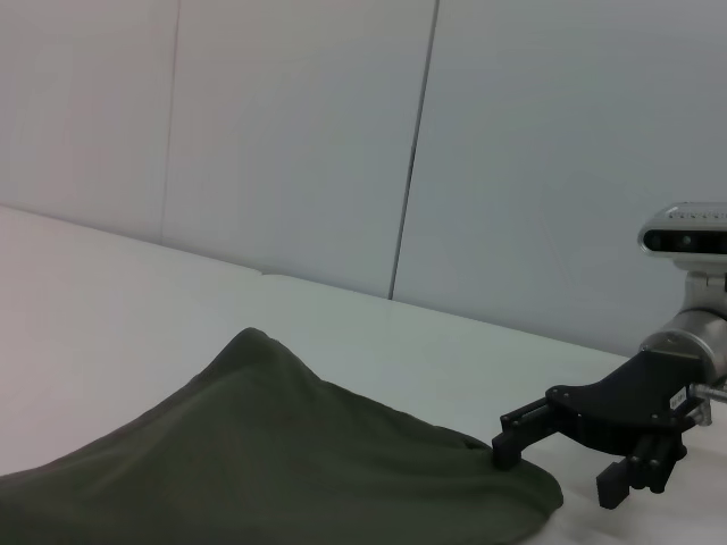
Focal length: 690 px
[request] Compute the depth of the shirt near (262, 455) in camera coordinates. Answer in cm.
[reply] Roughly 44.5 cm from the viewpoint.
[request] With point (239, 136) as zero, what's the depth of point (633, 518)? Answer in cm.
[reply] -53.6 cm, approximately.
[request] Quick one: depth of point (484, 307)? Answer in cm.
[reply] Looks like 88.0 cm.
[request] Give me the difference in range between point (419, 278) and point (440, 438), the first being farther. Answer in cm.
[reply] 41.3 cm more distance.
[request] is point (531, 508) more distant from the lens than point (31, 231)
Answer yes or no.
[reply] No.
